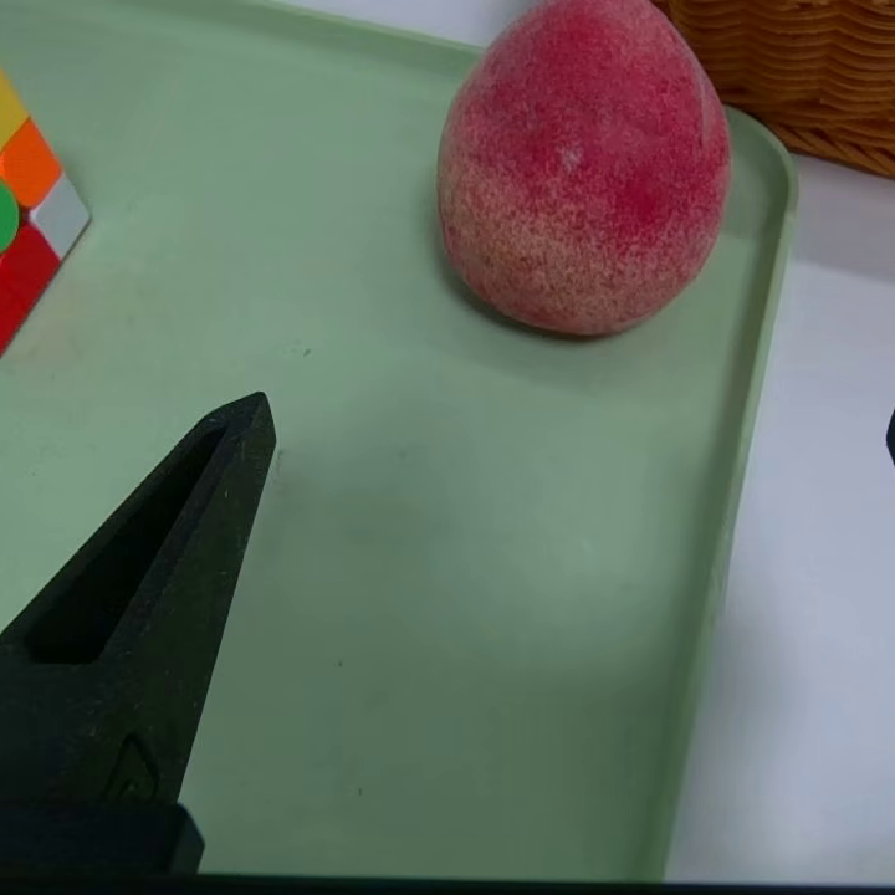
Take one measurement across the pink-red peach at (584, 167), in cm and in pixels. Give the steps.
Real size ≈ 6.6 cm
Opposite edges: (438, 167), (729, 167)
Size in the image = 729 - 438 = 291 px
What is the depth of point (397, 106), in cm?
26.1
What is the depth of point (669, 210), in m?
0.173
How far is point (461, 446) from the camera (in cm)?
20.2
